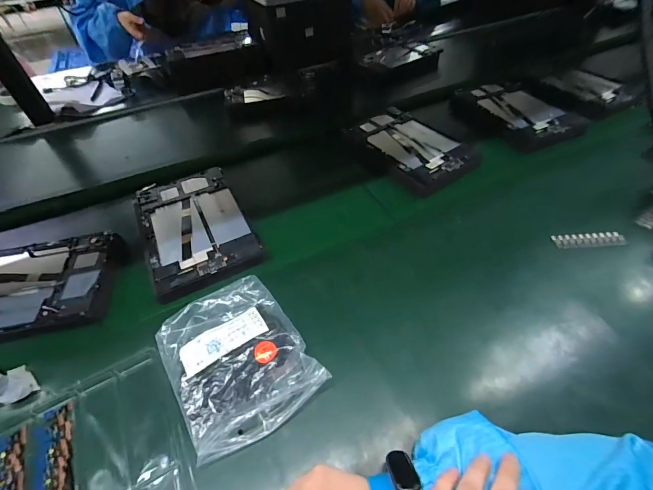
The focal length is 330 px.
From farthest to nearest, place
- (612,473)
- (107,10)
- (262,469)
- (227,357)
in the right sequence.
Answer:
1. (107,10)
2. (227,357)
3. (262,469)
4. (612,473)

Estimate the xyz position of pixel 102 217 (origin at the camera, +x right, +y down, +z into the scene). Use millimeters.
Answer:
(-429, -52, 630)

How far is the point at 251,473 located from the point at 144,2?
1.448m

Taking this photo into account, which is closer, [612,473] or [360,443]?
[612,473]

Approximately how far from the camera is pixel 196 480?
305mm

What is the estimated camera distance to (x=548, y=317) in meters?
0.413

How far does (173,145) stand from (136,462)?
0.901 m

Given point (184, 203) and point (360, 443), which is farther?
point (184, 203)

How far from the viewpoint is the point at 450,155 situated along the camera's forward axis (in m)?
0.593

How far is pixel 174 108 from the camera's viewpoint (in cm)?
95.6

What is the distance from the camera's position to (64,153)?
84.0 cm

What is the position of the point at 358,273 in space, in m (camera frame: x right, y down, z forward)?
(0.048, 0.042, 0.483)

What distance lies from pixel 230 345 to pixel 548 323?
1.247 feet

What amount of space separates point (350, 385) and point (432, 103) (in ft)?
2.389

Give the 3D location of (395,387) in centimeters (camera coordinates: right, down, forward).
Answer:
(7.6, 15.8, 36.5)

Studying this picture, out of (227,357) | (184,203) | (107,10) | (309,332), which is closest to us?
(227,357)

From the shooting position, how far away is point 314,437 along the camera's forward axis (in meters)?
0.329

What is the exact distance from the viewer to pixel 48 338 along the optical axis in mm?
398

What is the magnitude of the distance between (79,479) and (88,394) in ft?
0.275

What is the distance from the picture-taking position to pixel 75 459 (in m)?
0.320

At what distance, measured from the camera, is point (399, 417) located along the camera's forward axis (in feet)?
1.120

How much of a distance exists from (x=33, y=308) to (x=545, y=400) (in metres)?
0.624
